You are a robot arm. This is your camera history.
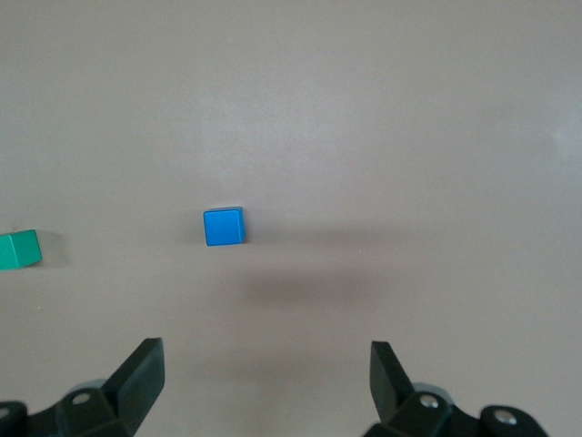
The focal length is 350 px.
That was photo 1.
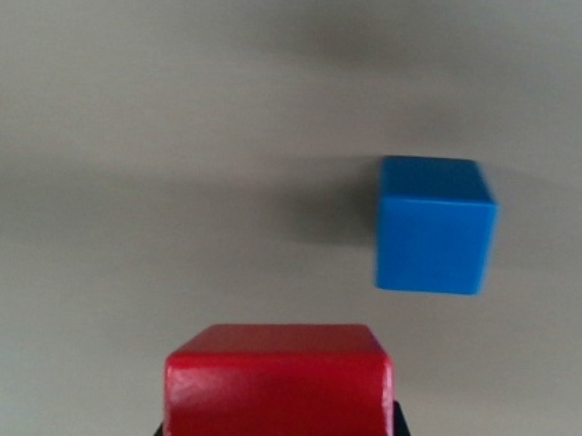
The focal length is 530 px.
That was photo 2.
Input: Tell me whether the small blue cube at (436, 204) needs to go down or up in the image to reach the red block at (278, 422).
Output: Down.
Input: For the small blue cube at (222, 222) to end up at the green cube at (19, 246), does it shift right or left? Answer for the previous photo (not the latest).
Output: Left.
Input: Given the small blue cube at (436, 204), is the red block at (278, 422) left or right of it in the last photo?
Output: Left.
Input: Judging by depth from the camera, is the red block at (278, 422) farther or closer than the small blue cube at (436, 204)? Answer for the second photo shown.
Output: Closer.
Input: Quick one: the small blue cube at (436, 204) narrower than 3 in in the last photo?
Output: Yep.
